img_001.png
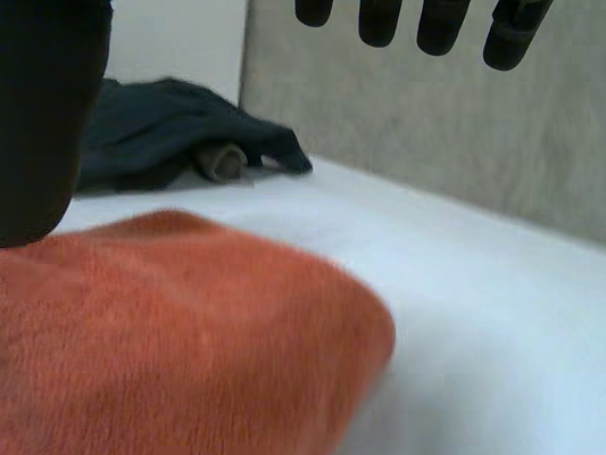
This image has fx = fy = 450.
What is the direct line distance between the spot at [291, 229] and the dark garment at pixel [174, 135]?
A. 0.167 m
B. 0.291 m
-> A
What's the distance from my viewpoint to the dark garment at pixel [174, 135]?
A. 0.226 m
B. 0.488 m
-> B
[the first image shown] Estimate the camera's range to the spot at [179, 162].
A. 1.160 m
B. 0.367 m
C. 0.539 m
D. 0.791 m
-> C
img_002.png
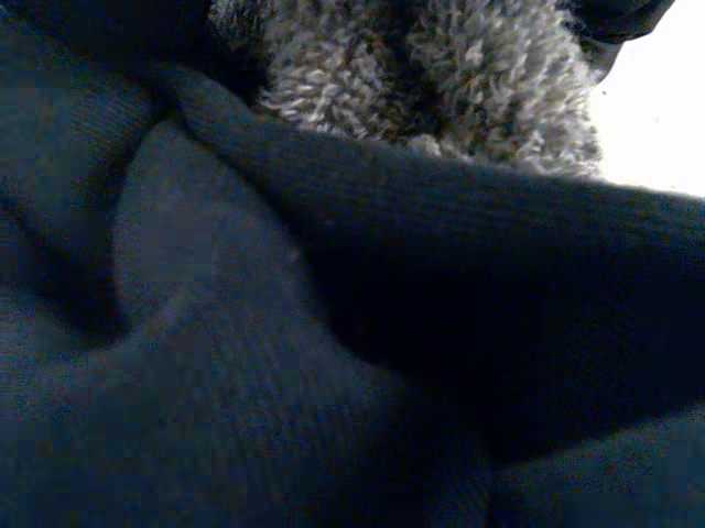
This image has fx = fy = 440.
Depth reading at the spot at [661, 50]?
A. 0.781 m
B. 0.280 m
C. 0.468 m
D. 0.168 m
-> C
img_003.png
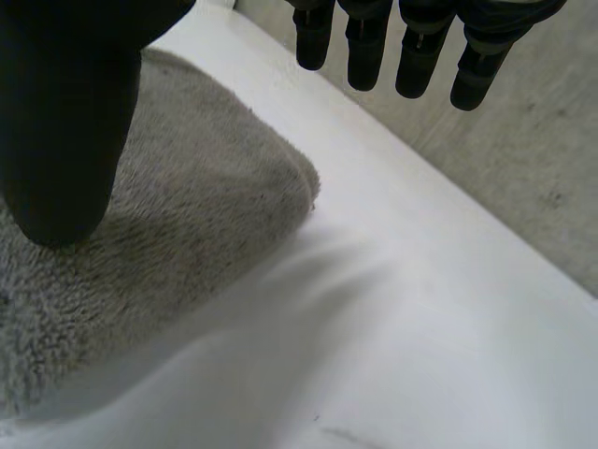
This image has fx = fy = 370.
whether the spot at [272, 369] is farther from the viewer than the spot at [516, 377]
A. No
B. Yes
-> A
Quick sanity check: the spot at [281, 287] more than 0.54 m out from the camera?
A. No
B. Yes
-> A
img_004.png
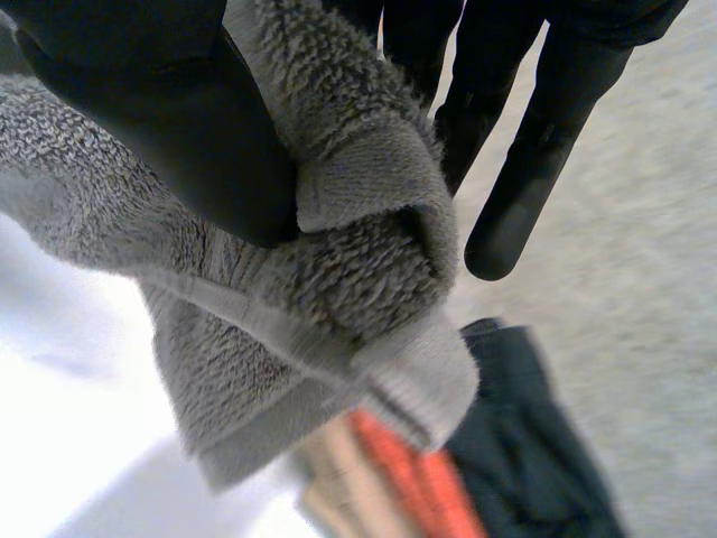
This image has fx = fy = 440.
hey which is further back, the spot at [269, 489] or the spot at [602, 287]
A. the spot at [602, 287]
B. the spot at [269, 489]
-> A
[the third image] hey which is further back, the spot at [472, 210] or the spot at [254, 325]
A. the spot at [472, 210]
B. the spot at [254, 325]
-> A
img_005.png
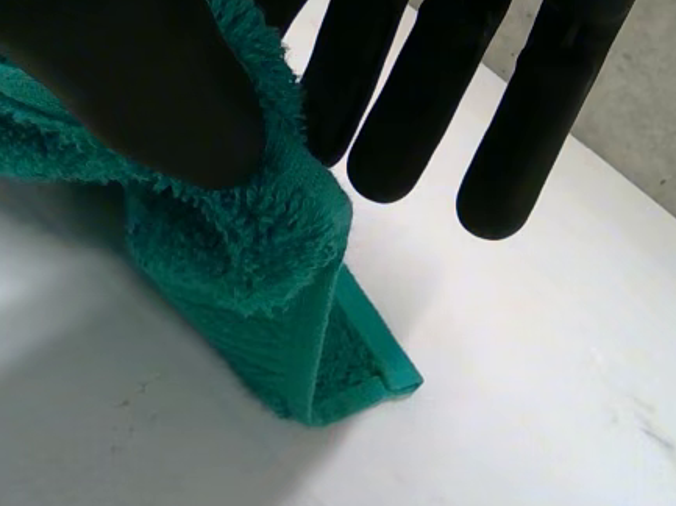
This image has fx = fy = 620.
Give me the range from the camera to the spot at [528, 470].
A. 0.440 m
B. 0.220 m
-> B
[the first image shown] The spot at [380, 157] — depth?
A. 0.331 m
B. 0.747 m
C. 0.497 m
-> B
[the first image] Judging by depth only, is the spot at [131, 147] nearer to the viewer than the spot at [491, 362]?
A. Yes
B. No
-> B
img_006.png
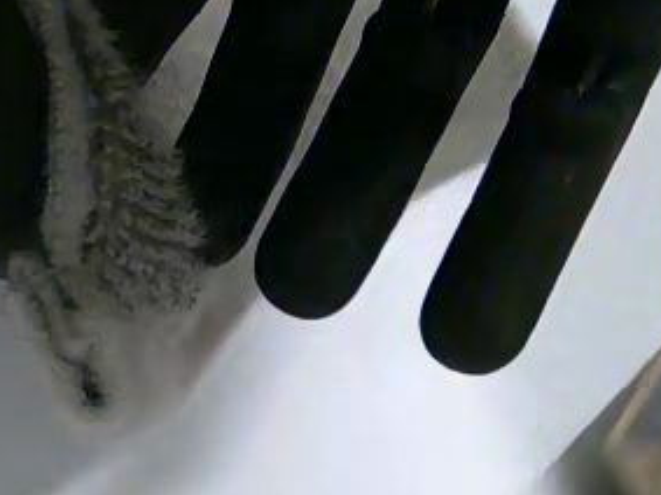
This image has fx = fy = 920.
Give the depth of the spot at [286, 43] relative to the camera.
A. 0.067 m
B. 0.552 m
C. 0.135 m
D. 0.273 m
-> C
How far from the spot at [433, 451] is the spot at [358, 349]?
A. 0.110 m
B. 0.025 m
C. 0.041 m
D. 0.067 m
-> C
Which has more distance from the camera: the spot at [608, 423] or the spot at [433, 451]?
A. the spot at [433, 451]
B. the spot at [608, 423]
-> B
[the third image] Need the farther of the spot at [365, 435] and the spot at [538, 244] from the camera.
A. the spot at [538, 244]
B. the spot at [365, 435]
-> A
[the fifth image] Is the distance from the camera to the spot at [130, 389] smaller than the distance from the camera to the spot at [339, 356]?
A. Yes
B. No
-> A
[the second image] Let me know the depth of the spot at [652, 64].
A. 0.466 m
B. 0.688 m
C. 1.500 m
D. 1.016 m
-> A
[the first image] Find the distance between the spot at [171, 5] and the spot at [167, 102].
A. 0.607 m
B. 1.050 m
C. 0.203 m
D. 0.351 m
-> D
